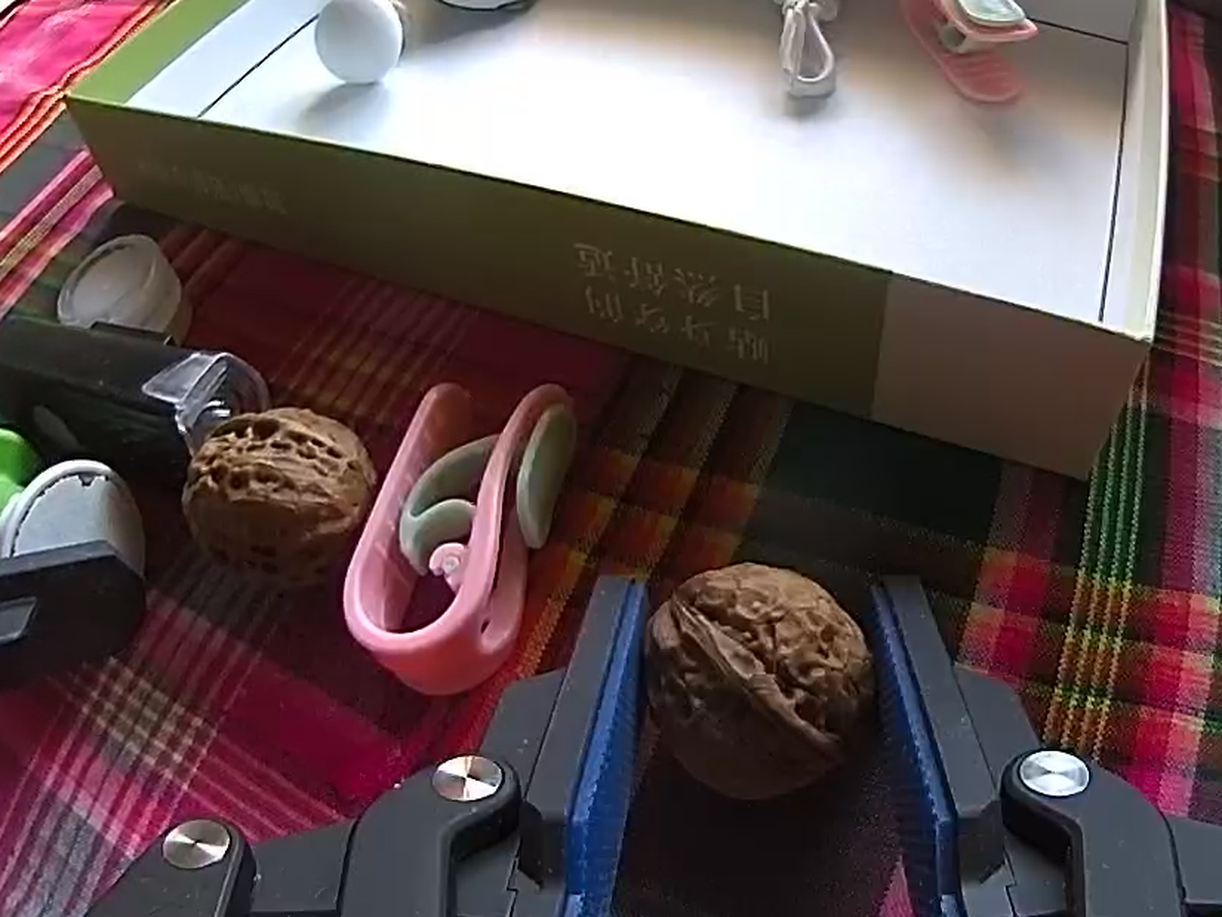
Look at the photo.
**Is the walnut near (757, 667)'s width under 5.7 centimetres?**
yes

**What's the depth of the pink clip near (470, 640) in this frame? A rough figure will do. Write numbers in words.**
eleven centimetres

**Range to the box near (602, 159)? A rough figure will do. Write numbers in words.**
nineteen centimetres

